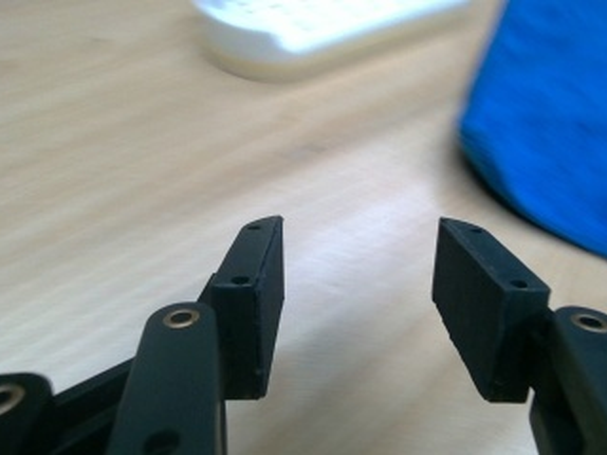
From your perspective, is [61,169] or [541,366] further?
[61,169]

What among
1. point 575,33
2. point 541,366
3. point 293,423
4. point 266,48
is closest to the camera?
point 541,366

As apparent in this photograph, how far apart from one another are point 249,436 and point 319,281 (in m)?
0.05

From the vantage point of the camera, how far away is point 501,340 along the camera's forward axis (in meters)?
0.07

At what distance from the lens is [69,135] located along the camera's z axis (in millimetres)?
168

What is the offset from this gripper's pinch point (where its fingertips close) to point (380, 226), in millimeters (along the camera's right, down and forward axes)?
(15, -2, 49)

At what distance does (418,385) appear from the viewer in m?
0.13

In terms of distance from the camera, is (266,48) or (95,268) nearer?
(95,268)

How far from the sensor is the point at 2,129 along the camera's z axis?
0.17m

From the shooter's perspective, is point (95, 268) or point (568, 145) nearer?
point (95, 268)

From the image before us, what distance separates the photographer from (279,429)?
0.386 feet

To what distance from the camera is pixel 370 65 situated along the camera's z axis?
21.7 cm

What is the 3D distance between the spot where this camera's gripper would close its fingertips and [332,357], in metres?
0.04

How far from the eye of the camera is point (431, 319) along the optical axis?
14.1 cm

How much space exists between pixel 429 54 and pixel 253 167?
0.13 meters

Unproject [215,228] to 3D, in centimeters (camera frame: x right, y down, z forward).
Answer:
(-3.2, 0.0, 15.1)

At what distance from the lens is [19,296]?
12.9 centimetres

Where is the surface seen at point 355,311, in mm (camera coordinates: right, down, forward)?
(18, 29, 140)

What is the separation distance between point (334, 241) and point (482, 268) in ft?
0.26

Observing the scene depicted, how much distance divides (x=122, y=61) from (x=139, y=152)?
62 mm

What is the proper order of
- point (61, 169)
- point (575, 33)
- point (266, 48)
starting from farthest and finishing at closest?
point (575, 33) → point (266, 48) → point (61, 169)

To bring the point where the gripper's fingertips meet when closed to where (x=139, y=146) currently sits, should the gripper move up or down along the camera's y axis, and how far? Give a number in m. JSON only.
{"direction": "up", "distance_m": 0.035}

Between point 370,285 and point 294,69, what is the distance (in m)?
0.11

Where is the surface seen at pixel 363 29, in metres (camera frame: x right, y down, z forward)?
(0.031, -0.103, 0.212)

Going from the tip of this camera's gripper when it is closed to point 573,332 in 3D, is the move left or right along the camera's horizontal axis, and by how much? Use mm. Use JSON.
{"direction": "right", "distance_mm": 28}

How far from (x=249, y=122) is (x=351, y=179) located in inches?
2.08

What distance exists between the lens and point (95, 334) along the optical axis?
12.5cm
